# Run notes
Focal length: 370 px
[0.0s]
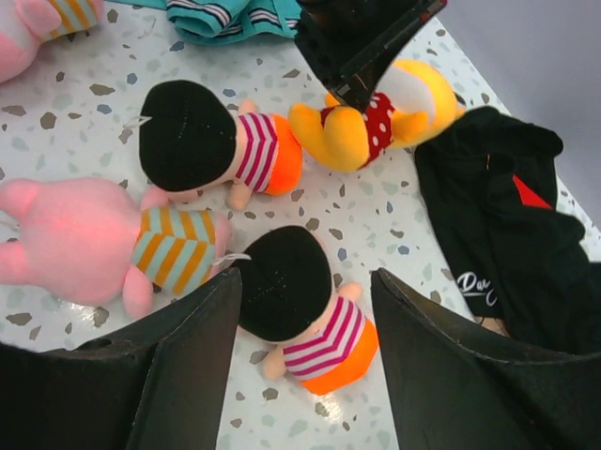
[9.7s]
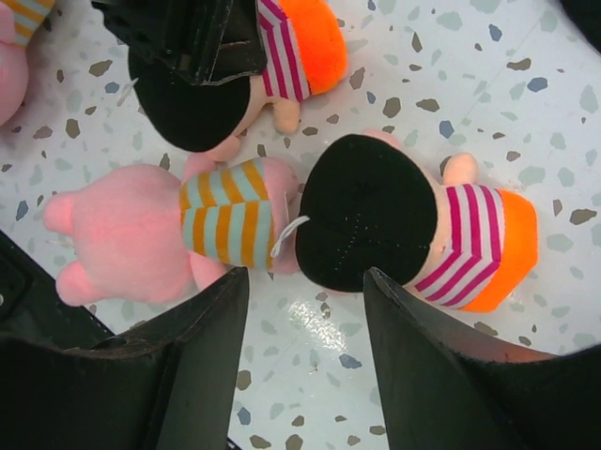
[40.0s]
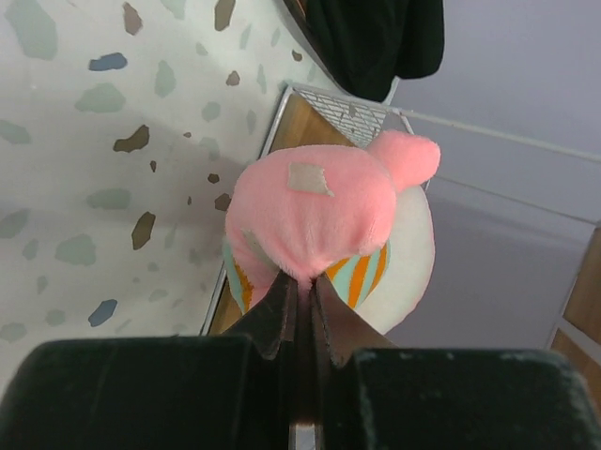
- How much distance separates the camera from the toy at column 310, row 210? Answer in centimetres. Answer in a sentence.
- The distance between the lens and the toy at column 310, row 210 is 12.2 cm.
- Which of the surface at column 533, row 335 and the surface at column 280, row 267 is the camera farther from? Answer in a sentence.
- Measured from the camera, the farther of the surface at column 533, row 335 and the surface at column 280, row 267 is the surface at column 533, row 335.
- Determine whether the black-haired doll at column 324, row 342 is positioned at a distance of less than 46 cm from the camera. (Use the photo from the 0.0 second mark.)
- yep
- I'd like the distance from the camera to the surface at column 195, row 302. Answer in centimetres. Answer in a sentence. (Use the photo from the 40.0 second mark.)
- The distance from the camera to the surface at column 195, row 302 is 24.9 cm.
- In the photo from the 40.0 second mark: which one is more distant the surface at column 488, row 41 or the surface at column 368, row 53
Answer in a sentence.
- Of the surface at column 488, row 41 and the surface at column 368, row 53, the more remote from the camera is the surface at column 488, row 41.
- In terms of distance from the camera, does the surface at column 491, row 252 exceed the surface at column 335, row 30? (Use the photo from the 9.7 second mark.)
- nope
